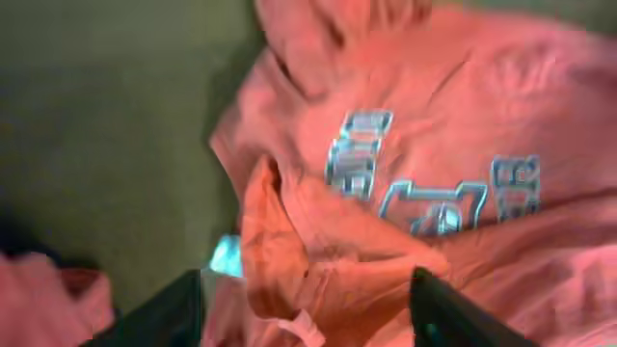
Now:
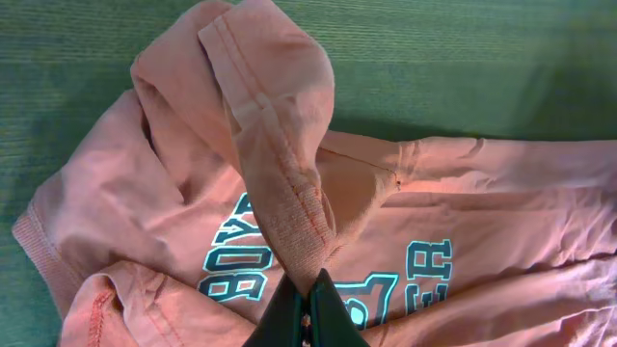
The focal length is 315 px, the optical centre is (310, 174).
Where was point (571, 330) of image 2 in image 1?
out of view
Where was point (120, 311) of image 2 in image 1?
[278, 192]
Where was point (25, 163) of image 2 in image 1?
[210, 105]
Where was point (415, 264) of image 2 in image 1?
[501, 178]
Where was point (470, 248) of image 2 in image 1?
[561, 166]
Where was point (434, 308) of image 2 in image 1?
[528, 220]
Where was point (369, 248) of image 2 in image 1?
[458, 164]
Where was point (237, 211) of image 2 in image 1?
[347, 128]
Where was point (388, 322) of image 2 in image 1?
[480, 228]
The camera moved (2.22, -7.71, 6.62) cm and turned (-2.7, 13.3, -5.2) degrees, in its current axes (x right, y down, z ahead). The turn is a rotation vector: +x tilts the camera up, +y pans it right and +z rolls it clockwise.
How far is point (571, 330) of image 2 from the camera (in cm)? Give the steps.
Same point in image 1: out of view, so can't triangulate
Estimated depth ≈ 34.5 cm
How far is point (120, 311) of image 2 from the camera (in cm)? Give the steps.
Same point in image 1: (278, 192)
Lens distortion: small
Corrected for the turn = (278, 192) rotated by (2.7, -13.3, 5.2) degrees = (200, 171)
Shift in y = 171 - 311 = -140 px
Pixels from centre = 171 - 174 = -3 px
Depth = (focal length · move down - pixels from centre · move ahead) / shift = (315 · (-7.71) - (-3) · 6.62) / (-140) = (-2428.65 - (-19.86)) / (-140) = -2408.79 / (-140) = 17.2 cm
